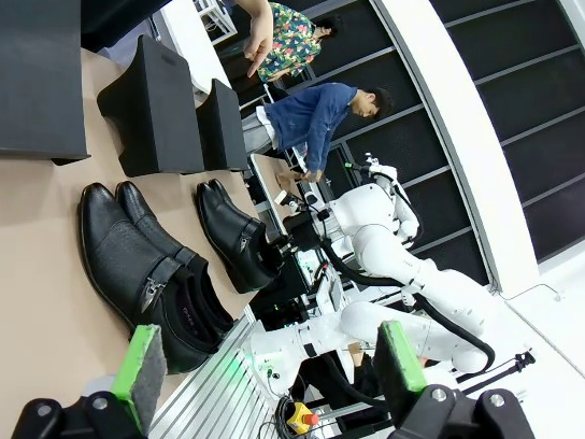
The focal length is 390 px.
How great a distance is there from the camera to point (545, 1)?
3952 millimetres

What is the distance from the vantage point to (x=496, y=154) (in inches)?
171.69

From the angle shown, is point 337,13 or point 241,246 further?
point 337,13

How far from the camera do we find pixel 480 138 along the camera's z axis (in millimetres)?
4381

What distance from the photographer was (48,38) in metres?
0.347

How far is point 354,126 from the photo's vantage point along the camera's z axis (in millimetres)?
4908

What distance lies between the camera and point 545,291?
3.999 m

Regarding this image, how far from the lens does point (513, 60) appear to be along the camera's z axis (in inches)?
165.40

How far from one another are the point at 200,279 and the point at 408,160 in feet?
15.535

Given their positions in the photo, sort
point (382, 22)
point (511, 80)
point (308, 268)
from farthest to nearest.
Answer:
point (382, 22)
point (511, 80)
point (308, 268)

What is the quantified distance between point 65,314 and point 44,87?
0.248 metres

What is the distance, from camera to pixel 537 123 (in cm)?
425.1

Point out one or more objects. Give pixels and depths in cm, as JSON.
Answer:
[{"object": "silver buckle", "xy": [150, 288], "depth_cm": 43.0}]

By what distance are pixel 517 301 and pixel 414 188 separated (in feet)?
6.440

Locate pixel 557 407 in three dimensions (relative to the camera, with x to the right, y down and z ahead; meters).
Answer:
(2.156, 1.487, 2.358)

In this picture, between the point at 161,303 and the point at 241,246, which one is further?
the point at 241,246

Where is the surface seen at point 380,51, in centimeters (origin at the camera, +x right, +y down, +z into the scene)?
(115.9, -218.8, 468.6)

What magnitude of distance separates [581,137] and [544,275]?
1.928 meters
